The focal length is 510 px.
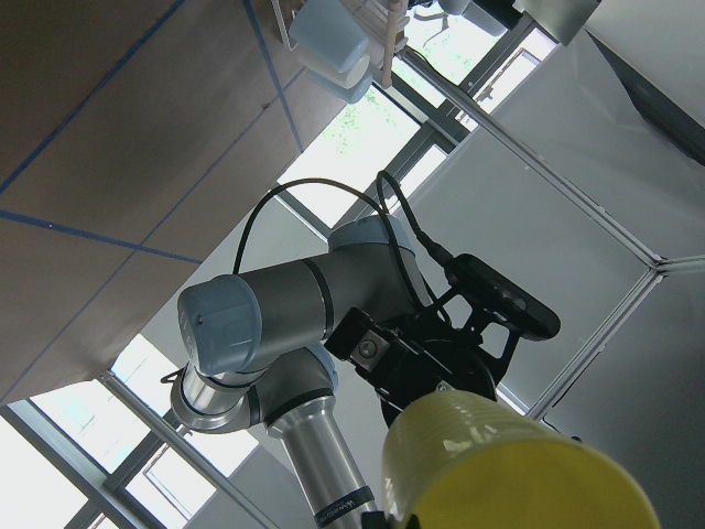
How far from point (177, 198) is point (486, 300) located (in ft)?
2.360

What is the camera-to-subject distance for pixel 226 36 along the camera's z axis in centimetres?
69.7

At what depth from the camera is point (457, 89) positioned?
1.342 meters

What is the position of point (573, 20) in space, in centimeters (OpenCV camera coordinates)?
(45.4, -50.9, 105.2)

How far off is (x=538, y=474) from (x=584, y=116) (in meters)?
3.020

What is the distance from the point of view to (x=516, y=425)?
0.518ft

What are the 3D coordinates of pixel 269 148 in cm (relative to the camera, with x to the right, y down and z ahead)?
(-18.5, -26.4, 113.6)

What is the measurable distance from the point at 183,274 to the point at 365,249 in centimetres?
91.0

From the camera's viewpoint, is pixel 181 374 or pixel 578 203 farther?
pixel 578 203

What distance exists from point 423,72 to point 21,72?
3.488ft

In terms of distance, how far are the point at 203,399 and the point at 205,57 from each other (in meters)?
0.450

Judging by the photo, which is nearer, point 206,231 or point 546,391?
point 206,231

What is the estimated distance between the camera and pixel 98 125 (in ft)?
2.011

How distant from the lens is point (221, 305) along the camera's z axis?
16.01 inches

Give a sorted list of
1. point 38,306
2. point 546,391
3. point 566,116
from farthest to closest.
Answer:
point 566,116
point 546,391
point 38,306

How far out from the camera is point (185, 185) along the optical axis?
927 millimetres

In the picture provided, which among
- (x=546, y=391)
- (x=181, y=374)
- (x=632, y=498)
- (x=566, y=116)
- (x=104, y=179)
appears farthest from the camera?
(x=566, y=116)

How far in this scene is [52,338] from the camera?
0.928 metres

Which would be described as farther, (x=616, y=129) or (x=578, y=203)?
(x=616, y=129)

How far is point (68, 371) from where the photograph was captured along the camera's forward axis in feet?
3.655

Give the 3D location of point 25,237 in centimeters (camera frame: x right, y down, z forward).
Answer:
(-41.8, -3.8, 65.2)

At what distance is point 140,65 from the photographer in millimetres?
596

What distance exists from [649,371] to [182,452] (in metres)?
2.346
